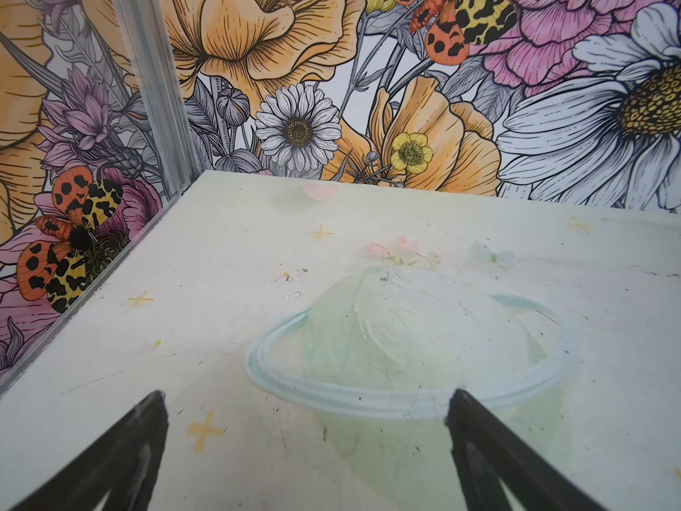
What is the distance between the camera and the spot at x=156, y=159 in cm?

39.2

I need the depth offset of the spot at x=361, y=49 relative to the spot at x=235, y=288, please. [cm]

7.4

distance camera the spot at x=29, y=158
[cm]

22.7

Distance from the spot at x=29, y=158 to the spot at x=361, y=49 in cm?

36.2

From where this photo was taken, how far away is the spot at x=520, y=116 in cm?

38.0

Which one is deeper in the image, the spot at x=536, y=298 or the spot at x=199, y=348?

spot at x=536, y=298

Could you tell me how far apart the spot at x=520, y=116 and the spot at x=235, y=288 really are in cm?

39.4

